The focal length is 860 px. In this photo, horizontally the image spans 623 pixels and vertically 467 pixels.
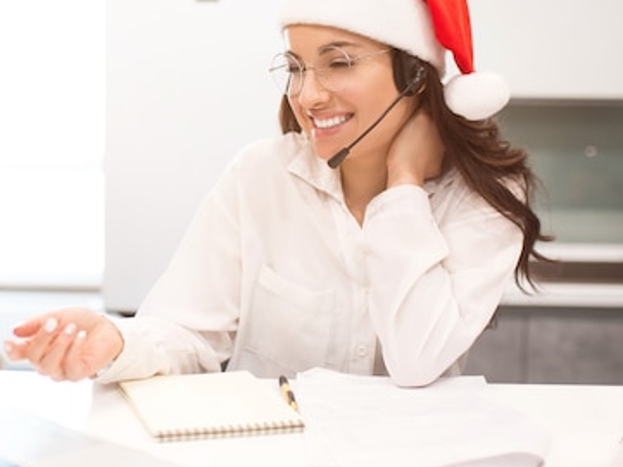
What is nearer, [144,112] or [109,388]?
[109,388]

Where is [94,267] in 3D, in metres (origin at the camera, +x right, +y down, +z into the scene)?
(-1.02, 0.16, 3.95)

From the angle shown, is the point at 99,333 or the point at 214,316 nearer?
the point at 99,333

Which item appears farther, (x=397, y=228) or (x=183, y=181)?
(x=183, y=181)

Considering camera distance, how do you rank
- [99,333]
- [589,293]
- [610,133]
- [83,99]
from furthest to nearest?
[83,99]
[610,133]
[589,293]
[99,333]

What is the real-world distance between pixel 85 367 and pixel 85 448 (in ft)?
0.68

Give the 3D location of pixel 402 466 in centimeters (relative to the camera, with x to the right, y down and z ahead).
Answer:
(9, 22, 86)

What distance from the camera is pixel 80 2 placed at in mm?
3755

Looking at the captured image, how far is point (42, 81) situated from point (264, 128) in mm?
1637

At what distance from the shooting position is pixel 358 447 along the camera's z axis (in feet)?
2.95

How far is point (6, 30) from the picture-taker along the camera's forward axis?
12.4ft

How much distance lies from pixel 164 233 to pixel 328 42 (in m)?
1.42

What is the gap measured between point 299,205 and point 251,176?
0.32 ft

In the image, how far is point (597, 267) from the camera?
293 centimetres

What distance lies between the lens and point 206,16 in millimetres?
2576

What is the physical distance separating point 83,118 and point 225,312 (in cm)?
267

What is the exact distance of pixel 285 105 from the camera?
59.5 inches

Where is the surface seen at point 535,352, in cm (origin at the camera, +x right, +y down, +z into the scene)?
(65, 35, 261)

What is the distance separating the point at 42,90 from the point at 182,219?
157 centimetres

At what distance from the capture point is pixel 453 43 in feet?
4.39

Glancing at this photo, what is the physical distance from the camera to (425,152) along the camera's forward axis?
4.61ft

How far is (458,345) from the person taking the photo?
1209mm

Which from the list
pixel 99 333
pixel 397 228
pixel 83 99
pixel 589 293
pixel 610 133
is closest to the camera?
pixel 99 333
